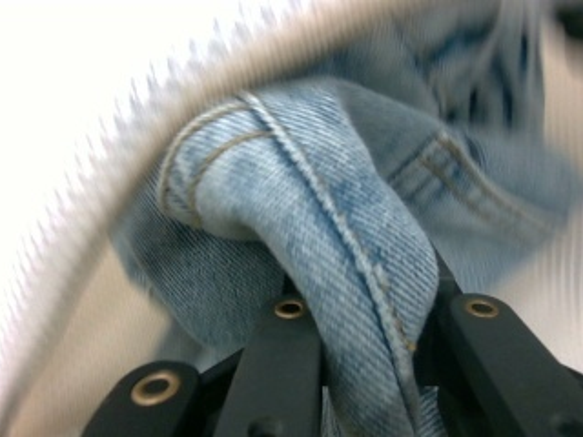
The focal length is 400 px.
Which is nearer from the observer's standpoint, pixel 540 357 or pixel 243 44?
pixel 540 357

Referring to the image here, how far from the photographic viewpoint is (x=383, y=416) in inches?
2.53

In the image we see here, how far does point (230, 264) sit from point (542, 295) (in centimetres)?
15.5

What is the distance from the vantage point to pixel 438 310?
0.234ft

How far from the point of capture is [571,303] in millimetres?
172

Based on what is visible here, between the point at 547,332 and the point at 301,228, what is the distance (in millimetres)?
164

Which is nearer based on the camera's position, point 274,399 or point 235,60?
point 274,399

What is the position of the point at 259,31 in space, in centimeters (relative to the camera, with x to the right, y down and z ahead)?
(-0.6, -3.6, 7.6)

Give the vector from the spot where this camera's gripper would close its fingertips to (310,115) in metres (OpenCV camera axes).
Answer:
(-0.017, -0.027, -0.038)

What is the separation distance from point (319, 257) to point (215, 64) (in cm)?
4.2

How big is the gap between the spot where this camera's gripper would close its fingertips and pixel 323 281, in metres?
0.050

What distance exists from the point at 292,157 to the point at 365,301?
2.7 cm

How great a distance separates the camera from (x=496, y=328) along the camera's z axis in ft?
0.201

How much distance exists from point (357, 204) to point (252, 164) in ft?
0.065

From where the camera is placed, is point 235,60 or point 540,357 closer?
point 540,357

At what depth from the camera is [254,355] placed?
6.2cm

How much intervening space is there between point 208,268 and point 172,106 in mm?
39

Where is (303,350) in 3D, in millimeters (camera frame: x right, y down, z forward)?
(2, 20, 61)

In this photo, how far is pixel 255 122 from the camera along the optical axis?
0.239 feet

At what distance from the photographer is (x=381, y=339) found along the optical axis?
0.207ft

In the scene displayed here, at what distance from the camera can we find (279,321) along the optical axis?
7.0 centimetres

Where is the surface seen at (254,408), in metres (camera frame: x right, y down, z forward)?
(-0.005, 0.025, 0.051)

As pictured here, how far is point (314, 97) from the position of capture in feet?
0.251
